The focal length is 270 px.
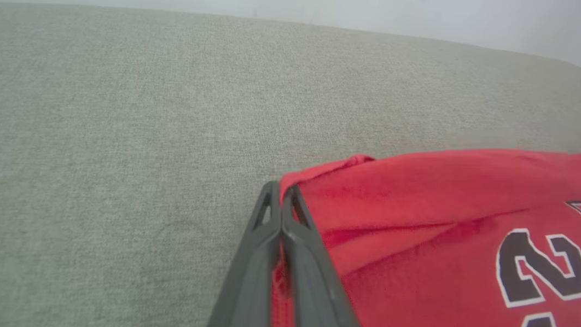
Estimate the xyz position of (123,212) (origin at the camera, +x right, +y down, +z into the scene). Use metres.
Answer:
(-0.085, 0.025, 0.126)

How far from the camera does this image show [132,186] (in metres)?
0.135

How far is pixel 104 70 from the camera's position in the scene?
187 millimetres

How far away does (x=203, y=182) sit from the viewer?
147 millimetres

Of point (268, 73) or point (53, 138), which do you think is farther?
point (268, 73)

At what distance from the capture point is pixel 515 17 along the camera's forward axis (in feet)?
1.888

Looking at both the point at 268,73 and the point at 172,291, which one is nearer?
the point at 172,291

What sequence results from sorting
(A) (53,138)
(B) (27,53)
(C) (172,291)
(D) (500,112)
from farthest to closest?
(D) (500,112) > (B) (27,53) > (A) (53,138) > (C) (172,291)

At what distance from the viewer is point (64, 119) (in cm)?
15.2

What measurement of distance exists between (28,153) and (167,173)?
79 millimetres

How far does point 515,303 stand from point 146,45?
0.314 m

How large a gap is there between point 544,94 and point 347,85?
28.4 centimetres

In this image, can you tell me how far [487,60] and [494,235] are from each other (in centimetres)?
29.8

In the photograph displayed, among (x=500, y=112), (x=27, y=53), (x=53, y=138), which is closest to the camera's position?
(x=53, y=138)

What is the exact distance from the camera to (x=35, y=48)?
0.188 metres

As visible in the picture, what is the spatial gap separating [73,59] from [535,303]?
0.346 metres

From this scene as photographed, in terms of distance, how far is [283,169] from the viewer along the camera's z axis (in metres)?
0.165

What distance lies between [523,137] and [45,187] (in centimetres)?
37.1

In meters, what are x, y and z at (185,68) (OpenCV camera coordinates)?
(-0.082, -0.075, 0.206)

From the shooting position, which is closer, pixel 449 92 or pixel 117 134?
pixel 117 134

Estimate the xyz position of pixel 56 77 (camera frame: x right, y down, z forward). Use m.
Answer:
(-0.164, -0.061, 0.172)

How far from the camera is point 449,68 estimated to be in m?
0.319

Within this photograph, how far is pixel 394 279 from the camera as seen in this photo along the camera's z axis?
140mm
